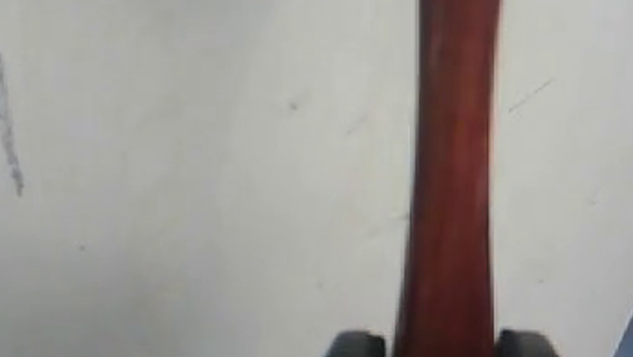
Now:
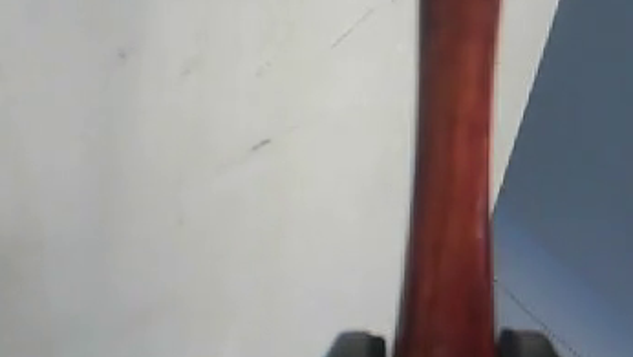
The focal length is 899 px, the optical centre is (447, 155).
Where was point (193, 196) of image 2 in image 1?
[335, 264]
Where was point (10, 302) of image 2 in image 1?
[144, 347]
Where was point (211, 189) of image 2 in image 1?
[354, 259]
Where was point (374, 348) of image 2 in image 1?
on the gripper
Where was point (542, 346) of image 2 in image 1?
on the gripper
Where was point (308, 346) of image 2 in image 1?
out of view
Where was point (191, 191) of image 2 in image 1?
[334, 258]
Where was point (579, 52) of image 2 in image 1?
out of view
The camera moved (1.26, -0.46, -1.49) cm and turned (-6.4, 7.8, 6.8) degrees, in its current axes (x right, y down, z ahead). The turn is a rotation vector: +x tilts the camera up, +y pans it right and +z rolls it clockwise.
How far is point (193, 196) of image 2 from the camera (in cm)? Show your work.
Match in image 1: (335, 264)
Lens distortion: small
With the camera's turn undone = (335, 264) rotated by (6.4, -7.8, -6.8) degrees = (218, 185)
Disparity in x = 218 - 193 = 25 px
Pixels from centre = 218 - 447 = -229 px
Depth = (focal length · move right - pixels from centre · move ahead) / disparity = (899 · 1.26 - (-229) · (-1.49)) / 25 = (1132.74 - 341.21) / 25 = 791.53 / 25 = 31.7 cm
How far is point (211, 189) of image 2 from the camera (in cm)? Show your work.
Match in image 1: (354, 259)
Lens distortion: small
With the camera's turn undone = (354, 259) rotated by (6.4, -7.8, -6.8) degrees = (236, 177)
Disparity in x = 236 - 211 = 25 px
Pixels from centre = 236 - 447 = -211 px
Depth = (focal length · move right - pixels from centre · move ahead) / disparity = (899 · 1.26 - (-211) · (-1.49)) / 25 = (1132.74 - 314.39) / 25 = 818.35 / 25 = 32.7 cm
